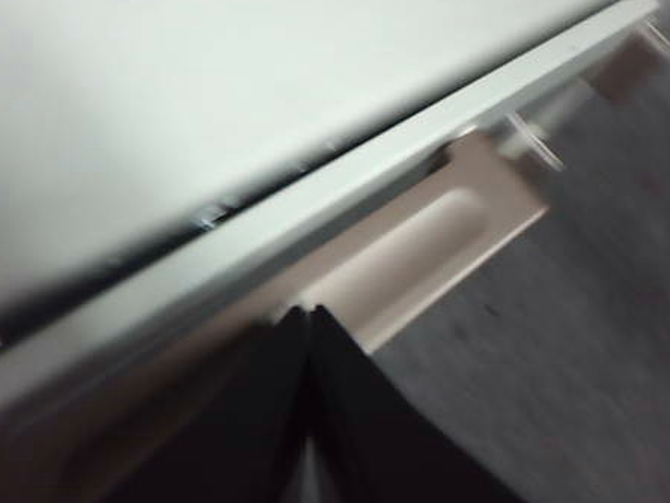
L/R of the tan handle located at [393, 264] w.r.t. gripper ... Right.
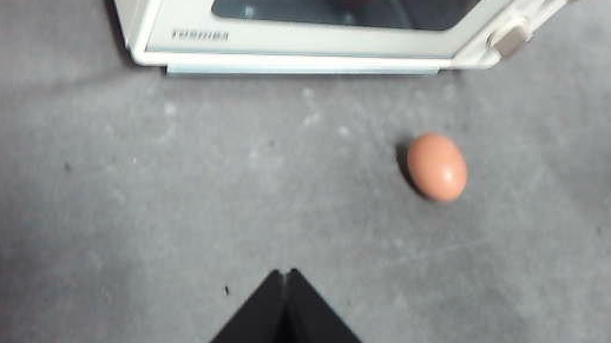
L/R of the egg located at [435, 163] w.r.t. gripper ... Right.
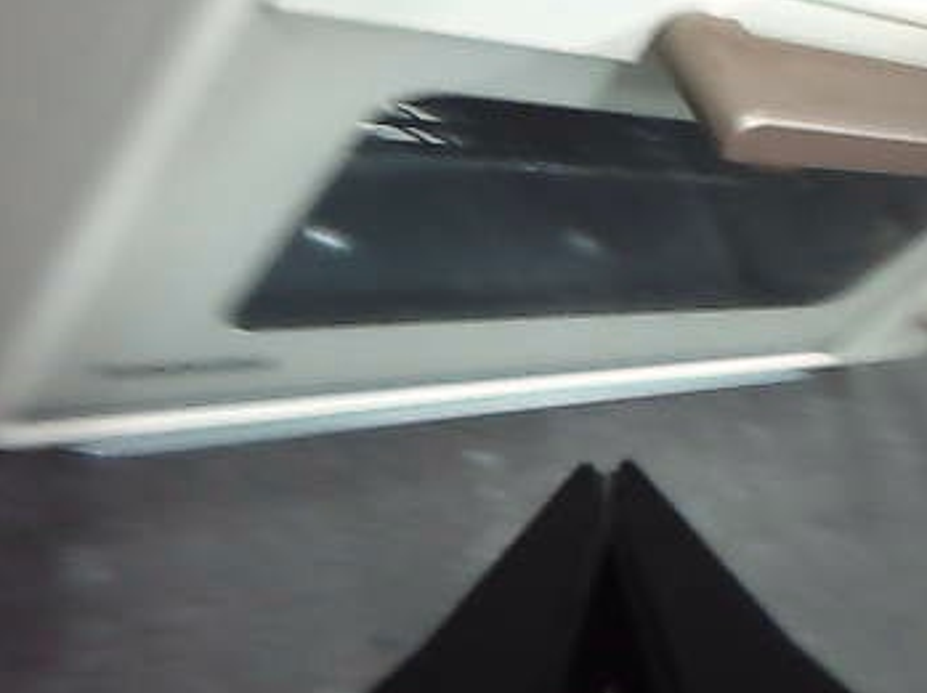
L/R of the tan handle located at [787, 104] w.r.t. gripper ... Right.
